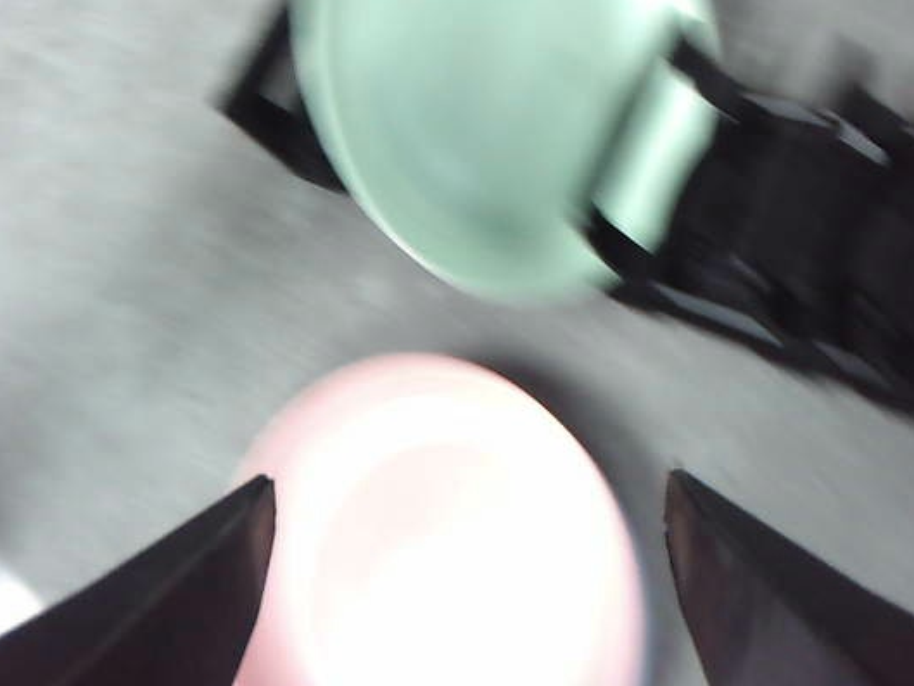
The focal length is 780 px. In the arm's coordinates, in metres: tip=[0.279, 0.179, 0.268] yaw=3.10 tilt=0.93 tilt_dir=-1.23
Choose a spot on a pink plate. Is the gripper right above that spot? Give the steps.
Pink plate: at (453, 548)
Spot straight below the gripper: (728, 625)
Offset right in the picture ~ -0.119 m
Offset up in the picture ~ 0.035 m
Picture right, in the arm's axes = (cos(yaw), sin(yaw)) = (cos(3.10), sin(3.10)) = (-0.999, 0.042)
Picture up, in the arm's axes = (-sin(yaw), cos(yaw)) = (-0.042, -0.999)
Move = offset right * picture right + offset up * picture up = -0.119 * (-0.999, 0.042) + 0.035 * (-0.042, -0.999) = (0.117, -0.040) m
Goal = tip + move = (0.279, 0.179) + (0.117, -0.040) = (0.396, 0.139) m
Distance to move = sqrt(0.117**2 + (-0.040)**2) = 0.124 m
Lined up (within 0.02 m)? 0.124 >= 0.02, so no
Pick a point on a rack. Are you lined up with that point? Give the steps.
Rack: at (833, 263)
Spot straight below the gripper: (728, 625)
Offset right in the picture ~ 0.066 m
Offset up in the picture ~ 0.133 m
Picture right, in the arm's axes = (cos(yaw), sin(yaw)) = (cos(3.10), sin(3.10)) = (-0.999, 0.042)
Picture up, in the arm's axes = (-sin(yaw), cos(yaw)) = (-0.042, -0.999)
Move = offset right * picture right + offset up * picture up = 0.066 * (-0.999, 0.042) + 0.133 * (-0.042, -0.999) = (-0.072, -0.130) m
Goal = tip + move = (0.279, 0.179) + (-0.072, -0.130) = (0.207, 0.049) m
Distance to move = sqrt((-0.072)**2 + (-0.130)**2) = 0.149 m
Lined up (within 0.02 m)? 0.149 >= 0.02, so no
